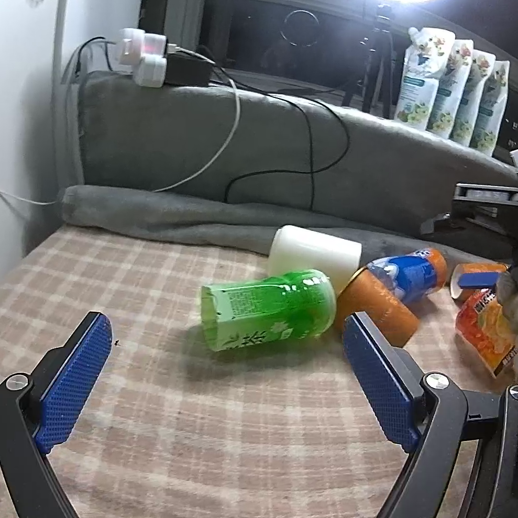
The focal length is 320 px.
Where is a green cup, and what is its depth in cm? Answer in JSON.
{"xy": [292, 305], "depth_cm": 26.3}
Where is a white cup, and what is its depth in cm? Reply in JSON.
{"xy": [298, 248], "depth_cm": 33.1}
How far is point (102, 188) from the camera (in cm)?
40.7
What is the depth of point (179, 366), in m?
0.25
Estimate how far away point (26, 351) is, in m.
0.23
